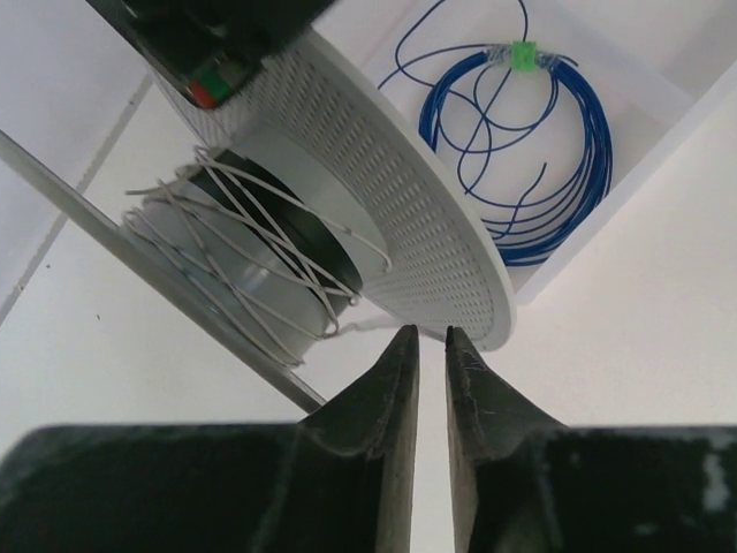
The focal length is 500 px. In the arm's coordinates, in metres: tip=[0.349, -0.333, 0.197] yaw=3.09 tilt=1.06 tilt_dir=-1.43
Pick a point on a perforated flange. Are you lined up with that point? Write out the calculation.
Perforated flange: at (407, 196)
Where the gripper would land if lowered vertically: (524, 345)
Offset right in the picture ≈ -0.004 m
Offset up in the picture ≈ 0.041 m
Picture right, in the arm's axes = (cos(yaw), sin(yaw)) = (cos(3.09), sin(3.09)) = (-0.999, 0.052)
Picture up, in the arm's axes = (-sin(yaw), cos(yaw)) = (-0.052, -0.999)
Move = offset right * picture right + offset up * picture up = -0.004 * (-0.999, 0.052) + 0.041 * (-0.052, -0.999) = (0.002, -0.041) m
Target = tip + move = (0.349, -0.333) + (0.002, -0.041) = (0.351, -0.374) m
Length of the move = sqrt(0.002^2 + (-0.041)^2) = 0.041 m
Lined up (within 0.02 m)? 0.041 >= 0.02, so no
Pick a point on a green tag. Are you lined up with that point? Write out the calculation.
Green tag: at (522, 57)
Where the gripper would land if lowered vertically: (524, 345)
Offset right in the picture ≈ 0.007 m
Offset up in the picture ≈ 0.186 m
Picture right, in the arm's axes = (cos(yaw), sin(yaw)) = (cos(3.09), sin(3.09)) = (-0.999, 0.052)
Picture up, in the arm's axes = (-sin(yaw), cos(yaw)) = (-0.052, -0.999)
Move = offset right * picture right + offset up * picture up = 0.007 * (-0.999, 0.052) + 0.186 * (-0.052, -0.999) = (-0.017, -0.185) m
Target = tip + move = (0.349, -0.333) + (-0.017, -0.185) = (0.332, -0.518) m
Length of the move = sqrt((-0.017)^2 + (-0.185)^2) = 0.186 m
Lined up (within 0.02 m)? 0.186 >= 0.02, so no
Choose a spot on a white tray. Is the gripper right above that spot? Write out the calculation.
White tray: at (683, 104)
Where the gripper would land if lowered vertically: (524, 345)
Offset right in the picture ≈ 0.102 m
Offset up in the picture ≈ 0.143 m
Picture right, in the arm's axes = (cos(yaw), sin(yaw)) = (cos(3.09), sin(3.09)) = (-0.999, 0.052)
Picture up, in the arm's axes = (-sin(yaw), cos(yaw)) = (-0.052, -0.999)
Move = offset right * picture right + offset up * picture up = 0.102 * (-0.999, 0.052) + 0.143 * (-0.052, -0.999) = (-0.109, -0.138) m
Target = tip + move = (0.349, -0.333) + (-0.109, -0.138) = (0.240, -0.471) m
Length of the move = sqrt((-0.109)^2 + (-0.138)^2) = 0.176 m
Lined up (within 0.02 m)? 0.176 >= 0.02, so no
